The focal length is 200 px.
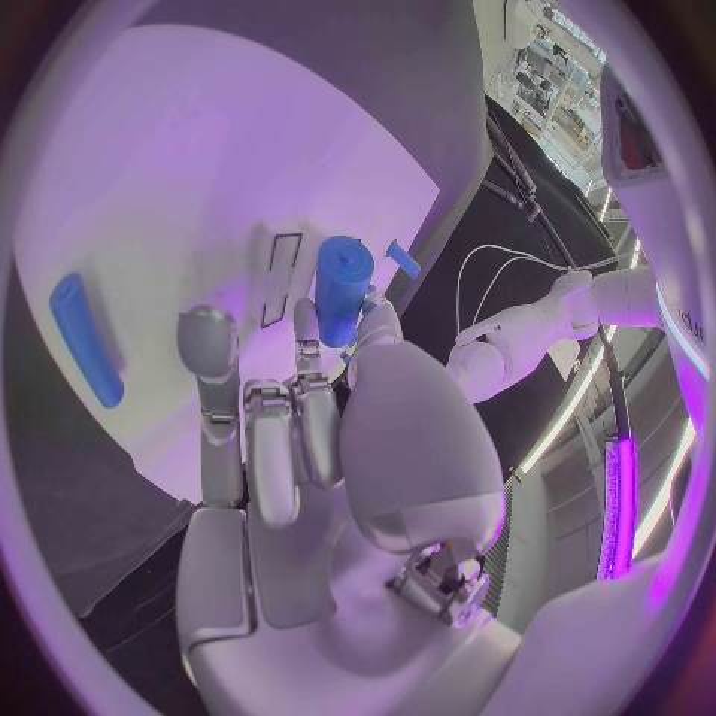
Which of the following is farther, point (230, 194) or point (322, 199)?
point (322, 199)

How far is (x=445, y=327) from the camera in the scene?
27.25 inches

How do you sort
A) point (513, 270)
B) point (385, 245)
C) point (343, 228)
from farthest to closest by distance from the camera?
point (513, 270)
point (385, 245)
point (343, 228)

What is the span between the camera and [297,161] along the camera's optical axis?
0.263 ft

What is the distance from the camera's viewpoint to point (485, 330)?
0.321 metres

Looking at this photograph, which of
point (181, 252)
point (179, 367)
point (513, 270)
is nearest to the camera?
point (181, 252)

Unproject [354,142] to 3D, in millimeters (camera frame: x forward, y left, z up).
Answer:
(96, -2, 105)

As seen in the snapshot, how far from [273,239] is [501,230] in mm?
748

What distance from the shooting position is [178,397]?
4.12 inches

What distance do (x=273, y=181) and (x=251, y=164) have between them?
15mm

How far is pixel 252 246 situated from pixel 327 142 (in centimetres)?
6.1

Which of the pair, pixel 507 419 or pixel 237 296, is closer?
pixel 237 296

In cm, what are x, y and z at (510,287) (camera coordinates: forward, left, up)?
(54.6, -55.2, 19.5)

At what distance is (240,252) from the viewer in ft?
0.292

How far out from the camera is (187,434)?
0.132 metres

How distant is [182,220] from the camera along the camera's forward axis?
5.5 centimetres

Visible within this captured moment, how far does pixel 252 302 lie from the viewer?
11.6cm

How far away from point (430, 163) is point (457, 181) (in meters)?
0.175

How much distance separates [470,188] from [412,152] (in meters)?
0.418

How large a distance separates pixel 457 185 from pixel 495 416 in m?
0.939

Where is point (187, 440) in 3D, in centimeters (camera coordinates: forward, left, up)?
(13.6, 14.3, -5.8)

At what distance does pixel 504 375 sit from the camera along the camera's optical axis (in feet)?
0.963
